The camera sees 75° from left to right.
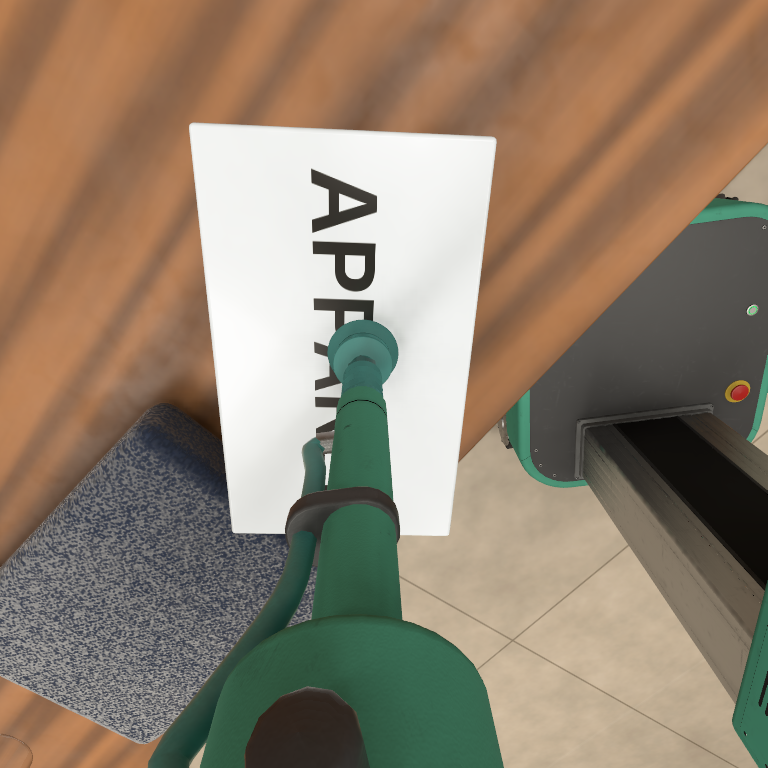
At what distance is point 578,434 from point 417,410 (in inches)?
33.37

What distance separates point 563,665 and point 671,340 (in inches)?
50.45

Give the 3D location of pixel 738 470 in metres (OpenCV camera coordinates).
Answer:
(0.573, 0.140, 0.807)

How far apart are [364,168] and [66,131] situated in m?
0.205

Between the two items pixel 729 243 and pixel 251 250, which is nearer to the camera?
pixel 251 250

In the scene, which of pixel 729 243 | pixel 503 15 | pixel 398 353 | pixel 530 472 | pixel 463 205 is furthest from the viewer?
pixel 530 472

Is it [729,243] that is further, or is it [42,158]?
[729,243]

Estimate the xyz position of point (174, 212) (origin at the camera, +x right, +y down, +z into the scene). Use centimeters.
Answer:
(-12.9, -10.5, 30.6)

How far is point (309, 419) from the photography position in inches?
9.62

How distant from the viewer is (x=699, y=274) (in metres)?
0.879

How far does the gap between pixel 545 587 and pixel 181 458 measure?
4.859 ft

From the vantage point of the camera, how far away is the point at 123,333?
1.106 ft

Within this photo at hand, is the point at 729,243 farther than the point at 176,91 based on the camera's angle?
Yes

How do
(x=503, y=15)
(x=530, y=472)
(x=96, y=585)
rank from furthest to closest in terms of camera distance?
(x=530, y=472) > (x=96, y=585) > (x=503, y=15)

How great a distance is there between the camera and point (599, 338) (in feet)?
3.031

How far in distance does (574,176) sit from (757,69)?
11.1 cm

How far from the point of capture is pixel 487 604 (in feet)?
5.113

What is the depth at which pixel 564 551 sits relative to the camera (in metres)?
1.478

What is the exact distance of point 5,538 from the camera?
0.405 meters

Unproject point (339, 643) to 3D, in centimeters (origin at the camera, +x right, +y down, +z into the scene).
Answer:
(-0.6, 3.6, 6.9)

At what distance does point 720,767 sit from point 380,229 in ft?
8.852

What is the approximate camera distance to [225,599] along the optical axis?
1.221 feet

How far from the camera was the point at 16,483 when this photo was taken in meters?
0.384
